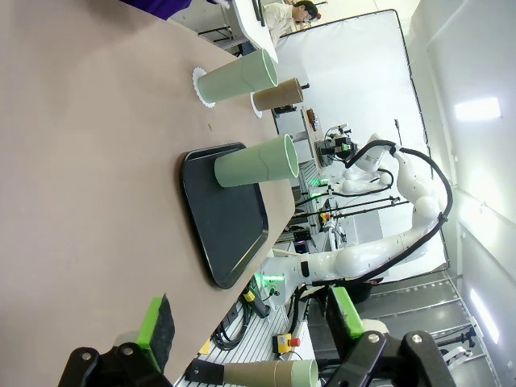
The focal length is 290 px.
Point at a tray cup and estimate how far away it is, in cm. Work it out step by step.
Location: (256, 160)
Edges: (214, 167), (296, 155)
Apparent span = sqrt((296 - 214)^2 + (167 - 155)^2) = 83 px
Real span ≈ 17.0 cm
Distance = focal length * real span / apparent span = 290 * 17.0 / 83 = 59.4 cm
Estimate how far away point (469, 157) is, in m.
2.903
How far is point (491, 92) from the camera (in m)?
2.111
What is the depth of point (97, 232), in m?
0.300
